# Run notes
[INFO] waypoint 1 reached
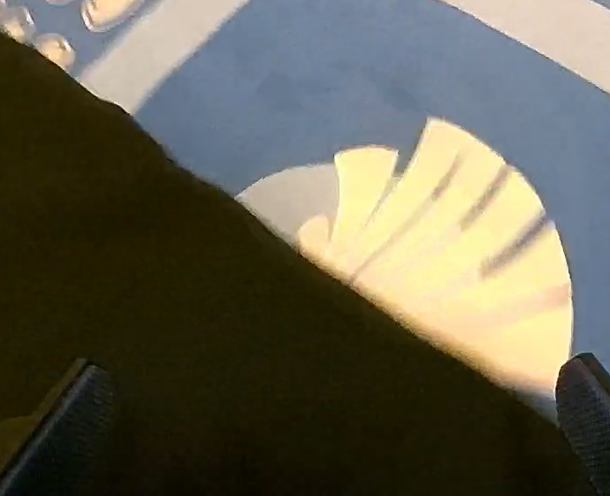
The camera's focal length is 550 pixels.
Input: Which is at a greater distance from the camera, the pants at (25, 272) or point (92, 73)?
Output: point (92, 73)
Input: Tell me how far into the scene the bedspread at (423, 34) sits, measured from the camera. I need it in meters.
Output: 0.190 m
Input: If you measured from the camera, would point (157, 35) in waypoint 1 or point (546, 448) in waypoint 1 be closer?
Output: point (546, 448) in waypoint 1
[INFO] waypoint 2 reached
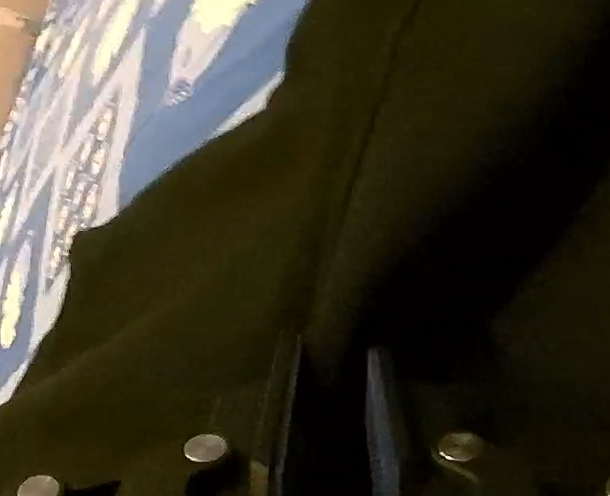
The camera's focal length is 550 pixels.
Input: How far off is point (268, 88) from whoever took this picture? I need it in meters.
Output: 0.230 m
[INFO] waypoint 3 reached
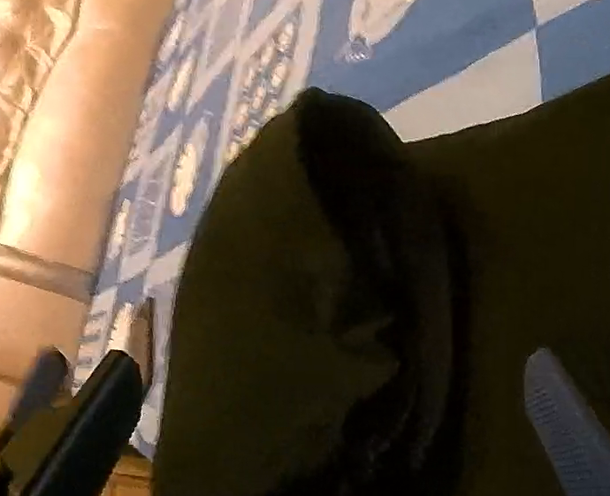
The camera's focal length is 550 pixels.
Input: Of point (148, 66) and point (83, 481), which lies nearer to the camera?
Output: point (83, 481)
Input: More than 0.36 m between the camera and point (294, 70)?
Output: yep
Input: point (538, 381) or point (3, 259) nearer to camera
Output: point (538, 381)
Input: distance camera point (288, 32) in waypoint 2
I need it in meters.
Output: 0.233 m
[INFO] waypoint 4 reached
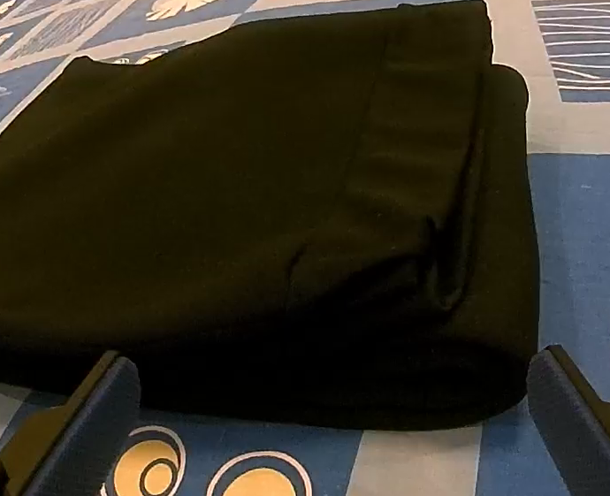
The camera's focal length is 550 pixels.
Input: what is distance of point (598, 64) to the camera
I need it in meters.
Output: 0.279 m
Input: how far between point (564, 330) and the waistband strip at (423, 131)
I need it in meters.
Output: 0.086 m
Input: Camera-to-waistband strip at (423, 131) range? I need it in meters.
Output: 0.186 m
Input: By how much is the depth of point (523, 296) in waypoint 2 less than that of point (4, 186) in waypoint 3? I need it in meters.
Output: 1.004 m
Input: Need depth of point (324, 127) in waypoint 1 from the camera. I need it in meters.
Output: 0.180 m
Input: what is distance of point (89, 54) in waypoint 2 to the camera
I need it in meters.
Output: 0.678 m
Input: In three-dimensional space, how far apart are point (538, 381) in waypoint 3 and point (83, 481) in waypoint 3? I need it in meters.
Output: 0.087 m
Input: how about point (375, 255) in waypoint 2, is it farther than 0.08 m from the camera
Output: yep
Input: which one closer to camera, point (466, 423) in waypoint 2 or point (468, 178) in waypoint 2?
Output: point (466, 423) in waypoint 2
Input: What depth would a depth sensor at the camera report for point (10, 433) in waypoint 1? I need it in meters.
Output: 0.085 m
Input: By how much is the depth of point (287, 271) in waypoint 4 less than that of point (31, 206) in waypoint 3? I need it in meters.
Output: 0.951 m
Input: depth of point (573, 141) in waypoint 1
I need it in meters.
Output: 0.165 m
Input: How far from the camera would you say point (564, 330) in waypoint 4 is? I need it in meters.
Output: 0.171 m
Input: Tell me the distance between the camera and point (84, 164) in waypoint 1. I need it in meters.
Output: 0.185 m
